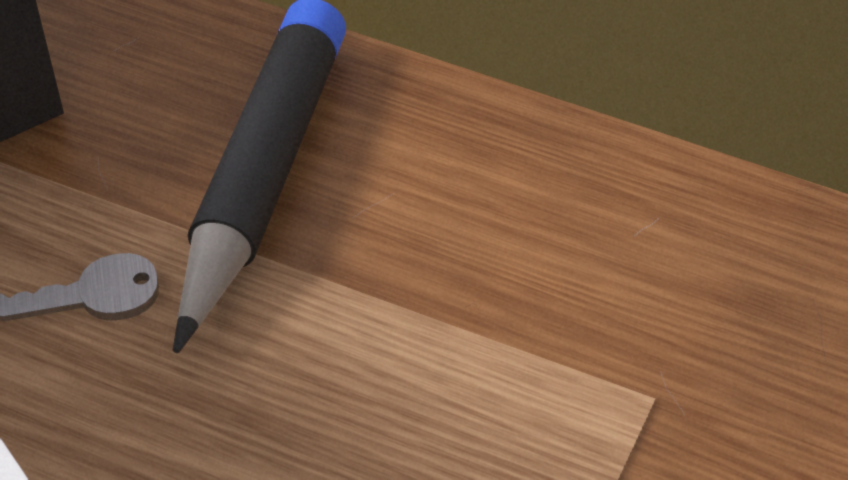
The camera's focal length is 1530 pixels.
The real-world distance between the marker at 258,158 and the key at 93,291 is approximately 0.052 metres.
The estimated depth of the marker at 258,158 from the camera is 0.380 metres.
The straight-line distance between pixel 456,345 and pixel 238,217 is 0.061 metres.
